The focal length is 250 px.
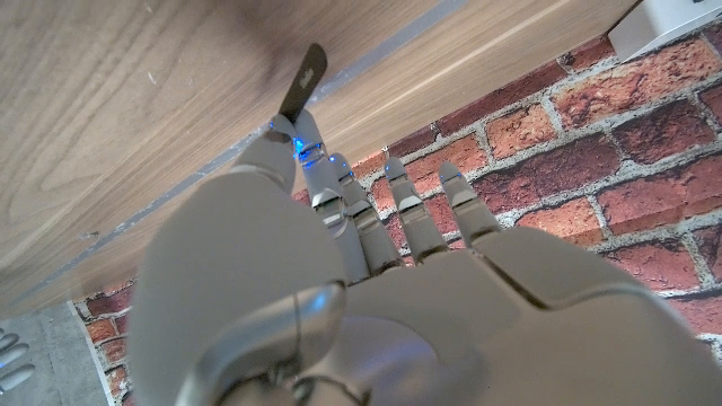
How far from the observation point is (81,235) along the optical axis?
1.017ft

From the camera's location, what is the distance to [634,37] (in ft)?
1.015

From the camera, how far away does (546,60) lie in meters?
0.363

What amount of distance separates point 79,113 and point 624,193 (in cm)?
52.4

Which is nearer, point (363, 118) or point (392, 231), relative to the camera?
point (363, 118)

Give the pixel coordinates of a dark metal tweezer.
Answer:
(301, 82)

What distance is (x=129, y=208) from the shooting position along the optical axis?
0.286m

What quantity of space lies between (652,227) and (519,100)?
217 millimetres

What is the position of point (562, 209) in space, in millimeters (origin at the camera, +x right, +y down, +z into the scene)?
(278, 0, 337)

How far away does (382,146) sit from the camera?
455 mm

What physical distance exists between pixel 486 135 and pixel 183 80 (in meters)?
0.392

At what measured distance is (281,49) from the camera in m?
0.153

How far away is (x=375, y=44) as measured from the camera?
0.183 m

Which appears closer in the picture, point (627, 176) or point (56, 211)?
point (56, 211)

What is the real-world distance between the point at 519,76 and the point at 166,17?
1.459 feet

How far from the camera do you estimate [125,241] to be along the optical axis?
0.400m

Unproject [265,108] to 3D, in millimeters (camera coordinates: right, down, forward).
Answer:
(-74, -76, 206)

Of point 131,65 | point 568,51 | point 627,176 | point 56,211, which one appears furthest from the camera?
point 568,51
